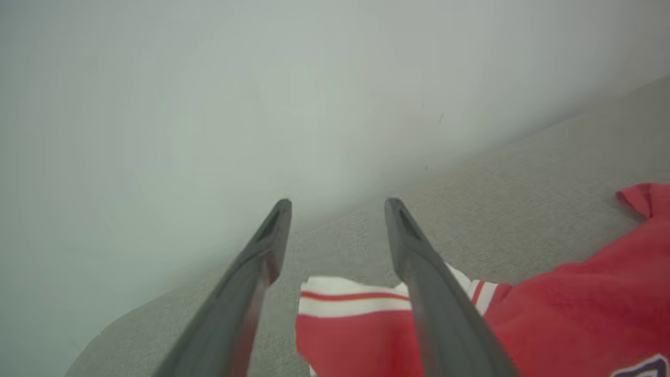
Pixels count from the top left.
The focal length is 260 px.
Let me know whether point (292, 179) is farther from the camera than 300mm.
yes
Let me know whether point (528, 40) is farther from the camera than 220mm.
yes
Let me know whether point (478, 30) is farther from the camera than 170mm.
yes
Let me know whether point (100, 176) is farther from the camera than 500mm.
no
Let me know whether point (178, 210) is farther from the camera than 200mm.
yes
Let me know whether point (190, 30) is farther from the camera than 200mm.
yes
